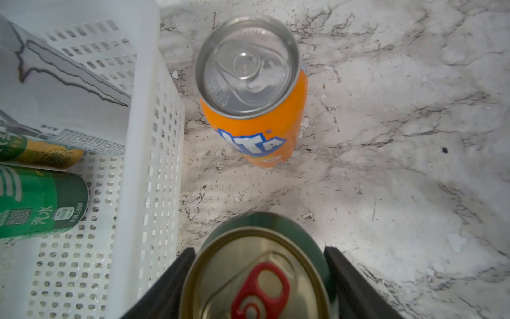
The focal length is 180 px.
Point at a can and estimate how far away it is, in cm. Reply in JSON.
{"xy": [259, 273], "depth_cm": 6.6}
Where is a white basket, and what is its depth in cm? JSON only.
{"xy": [59, 279], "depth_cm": 20.3}
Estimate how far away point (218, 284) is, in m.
0.067
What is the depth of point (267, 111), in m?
0.084
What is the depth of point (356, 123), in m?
0.189
